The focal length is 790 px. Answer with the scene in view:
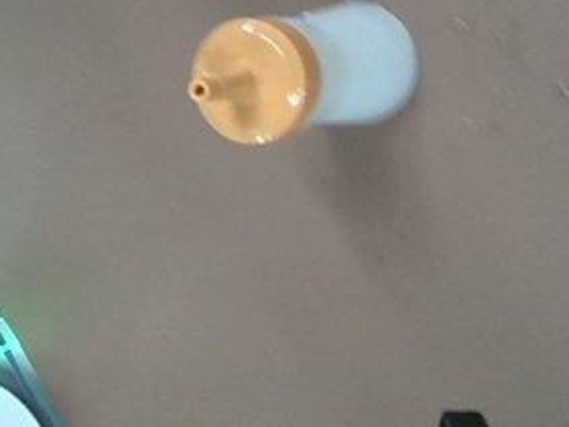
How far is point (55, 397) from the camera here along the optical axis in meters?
0.633

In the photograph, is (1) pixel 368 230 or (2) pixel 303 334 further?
(2) pixel 303 334

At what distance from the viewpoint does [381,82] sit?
421 mm

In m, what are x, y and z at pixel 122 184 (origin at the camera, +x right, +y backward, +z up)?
(-0.115, -0.561, 0.022)

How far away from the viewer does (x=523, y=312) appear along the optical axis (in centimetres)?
47.1

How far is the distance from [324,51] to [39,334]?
38.4 centimetres

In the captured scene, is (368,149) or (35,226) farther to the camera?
(35,226)

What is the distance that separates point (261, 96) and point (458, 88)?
17.2 centimetres

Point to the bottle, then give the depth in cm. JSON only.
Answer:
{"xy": [315, 70], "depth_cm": 32.7}

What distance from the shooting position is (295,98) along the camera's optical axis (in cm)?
32.1

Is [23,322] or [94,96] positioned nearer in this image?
[94,96]

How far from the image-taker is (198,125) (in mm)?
527

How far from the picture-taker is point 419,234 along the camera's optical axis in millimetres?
484

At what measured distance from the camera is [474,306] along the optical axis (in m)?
0.481

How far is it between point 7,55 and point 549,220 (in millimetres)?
398

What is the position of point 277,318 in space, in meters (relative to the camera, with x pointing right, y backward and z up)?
(-0.005, -0.537, -0.069)

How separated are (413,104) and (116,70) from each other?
0.211 meters

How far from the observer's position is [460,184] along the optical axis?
1.532 ft
